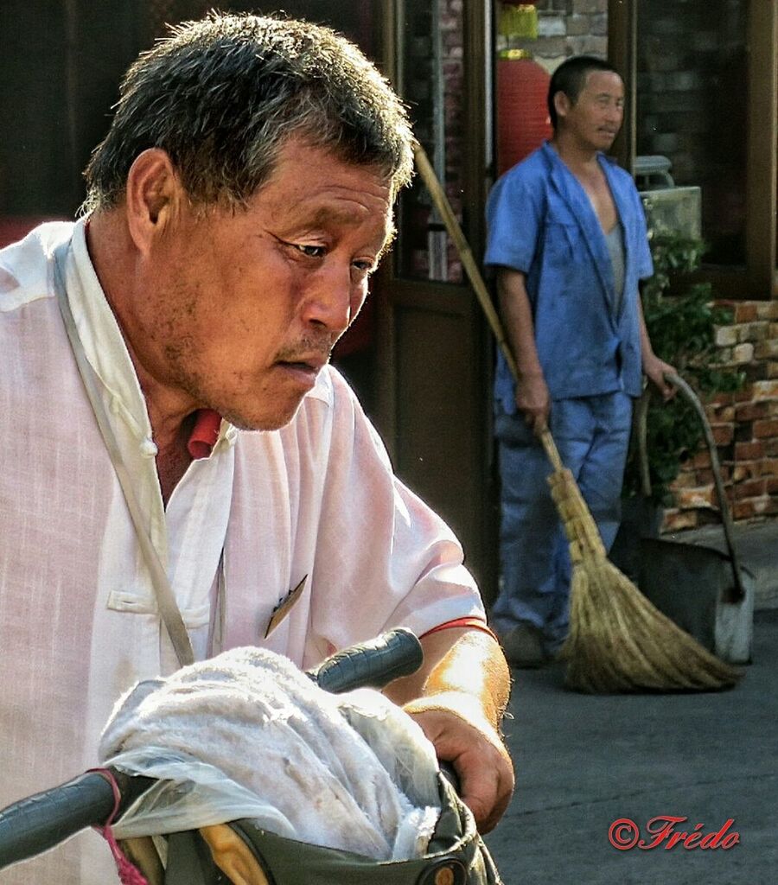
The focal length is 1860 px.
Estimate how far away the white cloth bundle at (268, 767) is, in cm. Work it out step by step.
Opposite edges: (99, 742), (439, 772)
Physical size ≈ 23.9 cm
Size in the image = √((439 - 99)² + (772 - 742)²) = 341 px
Depth = focal length · physical size / size in the image = 1860 · 23.9 / 341 = 130.4 cm
